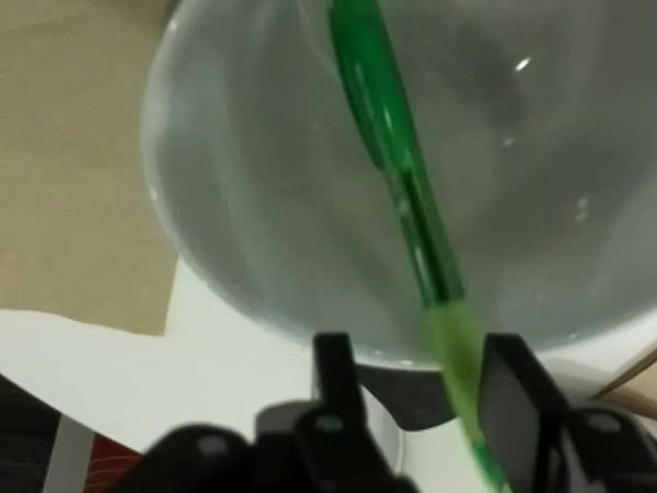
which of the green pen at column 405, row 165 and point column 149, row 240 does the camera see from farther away Point column 149, row 240
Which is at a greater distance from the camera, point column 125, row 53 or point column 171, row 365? Point column 171, row 365
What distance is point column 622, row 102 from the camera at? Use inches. 7.6 inches
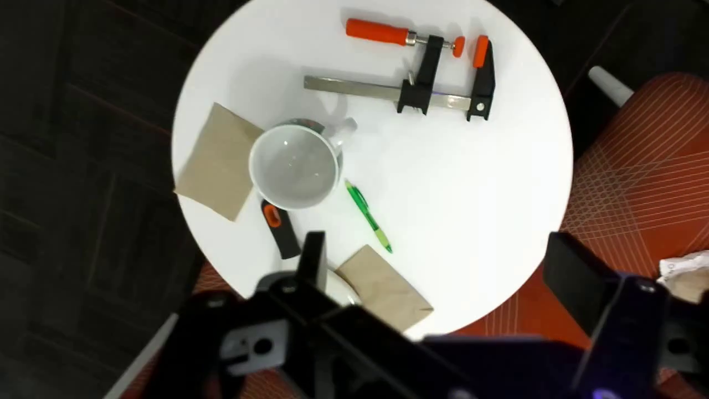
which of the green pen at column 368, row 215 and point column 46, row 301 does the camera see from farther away Point column 46, row 301
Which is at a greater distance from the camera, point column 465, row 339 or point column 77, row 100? Point column 77, row 100
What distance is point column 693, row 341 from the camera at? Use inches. 4.4 inches
